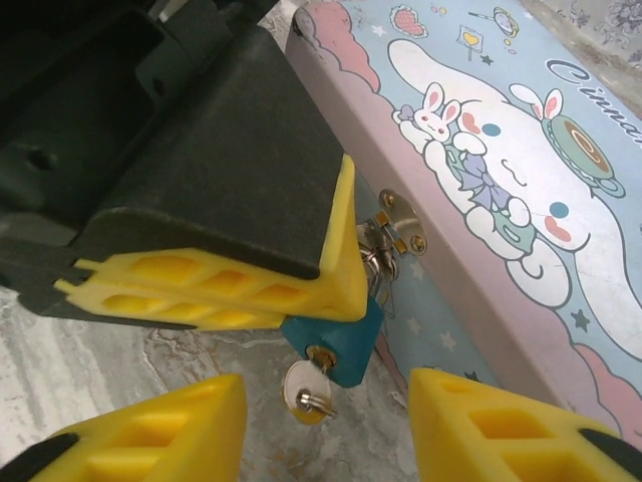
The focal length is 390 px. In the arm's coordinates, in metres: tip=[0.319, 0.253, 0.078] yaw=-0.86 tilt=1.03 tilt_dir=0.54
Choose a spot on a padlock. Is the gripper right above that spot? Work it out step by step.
Padlock: pixel (336, 336)
Going straight down, the gripper lands at: (327, 389)
Offset right in the image ≈ 0.001 m
Offset up in the image ≈ 0.011 m
Image right, in the arm's axes = (cos(yaw), sin(yaw)) = (cos(-0.86), sin(-0.86)) = (0.652, -0.758)
Image up, in the arm's axes = (-sin(yaw), cos(yaw)) = (0.758, 0.652)
Move = offset right × image right + offset up × image up = 0.001 × (0.652, -0.758) + 0.011 × (0.758, 0.652) = (0.009, 0.006) m
Target = tip + move = (0.319, 0.253) + (0.009, 0.006) = (0.328, 0.259) m
Length of the move = √(0.009² + 0.006²) = 0.011 m
Lined up (within 0.02 m)? 0.011 < 0.02, so yes
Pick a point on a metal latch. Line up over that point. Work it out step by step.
Metal latch: pixel (400, 226)
Going straight down, the gripper lands at: (327, 389)
Offset right in the image ≈ 0.023 m
Offset up in the image ≈ 0.048 m
Image right, in the arm's axes = (cos(yaw), sin(yaw)) = (cos(-0.86), sin(-0.86)) = (0.652, -0.758)
Image up, in the arm's axes = (-sin(yaw), cos(yaw)) = (0.758, 0.652)
Move = offset right × image right + offset up × image up = 0.023 × (0.652, -0.758) + 0.048 × (0.758, 0.652) = (0.051, 0.014) m
Target = tip + move = (0.319, 0.253) + (0.051, 0.014) = (0.370, 0.267) m
Length of the move = √(0.051² + 0.014²) = 0.053 m
Lined up before the move (within 0.02 m)? 0.053 ≥ 0.02, so no
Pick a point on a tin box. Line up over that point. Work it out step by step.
Tin box: pixel (522, 201)
Going straight down, the gripper lands at: (327, 389)
Offset right in the image ≈ 0.058 m
Offset up in the image ≈ 0.055 m
Image right, in the arm's axes = (cos(yaw), sin(yaw)) = (cos(-0.86), sin(-0.86)) = (0.652, -0.758)
Image up, in the arm's axes = (-sin(yaw), cos(yaw)) = (0.758, 0.652)
Move = offset right × image right + offset up × image up = 0.058 × (0.652, -0.758) + 0.055 × (0.758, 0.652) = (0.080, -0.008) m
Target = tip + move = (0.319, 0.253) + (0.080, -0.008) = (0.399, 0.245) m
Length of the move = √(0.080² + (-0.008)²) = 0.080 m
Lined up before the move (within 0.02 m)? 0.080 ≥ 0.02, so no
